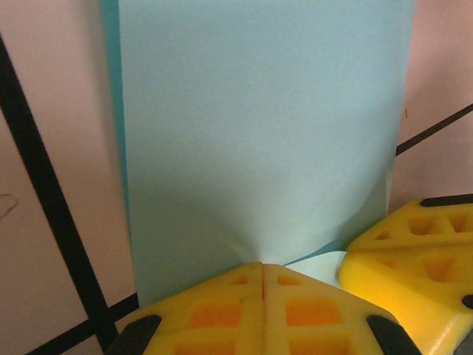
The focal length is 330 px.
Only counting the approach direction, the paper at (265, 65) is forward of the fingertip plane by 1.8 centimeters.
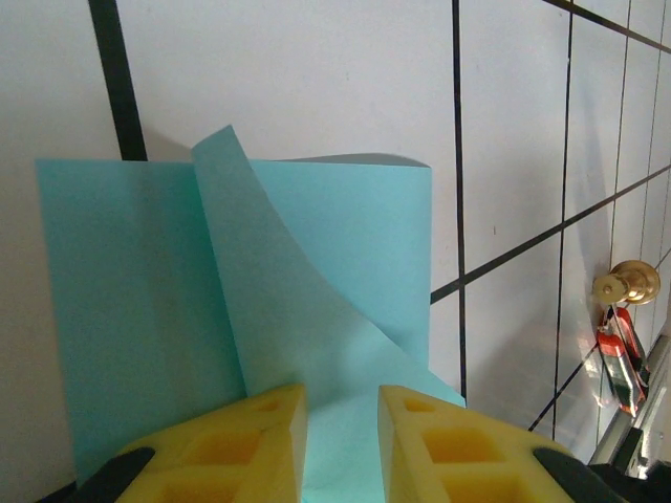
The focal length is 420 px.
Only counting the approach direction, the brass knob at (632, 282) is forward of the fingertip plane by 16.1 centimeters.
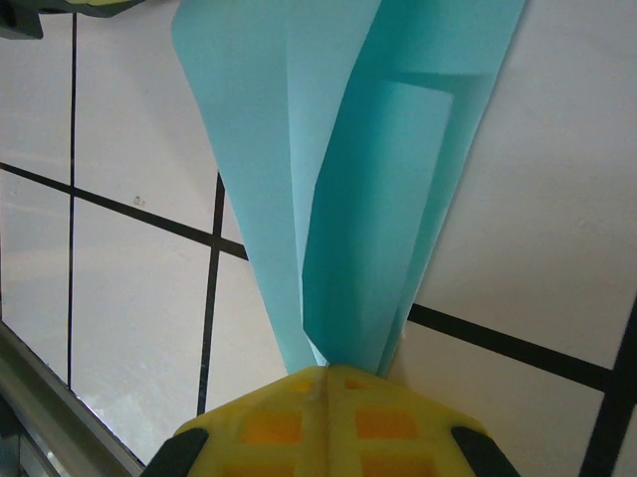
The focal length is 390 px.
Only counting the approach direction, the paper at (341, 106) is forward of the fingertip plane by 2.0 centimeters.
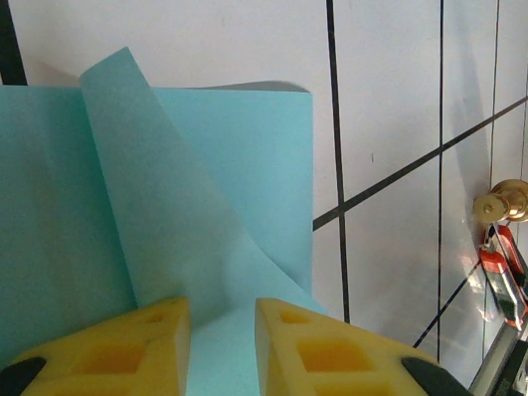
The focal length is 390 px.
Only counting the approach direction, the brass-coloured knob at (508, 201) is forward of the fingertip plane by 15.5 centimeters.
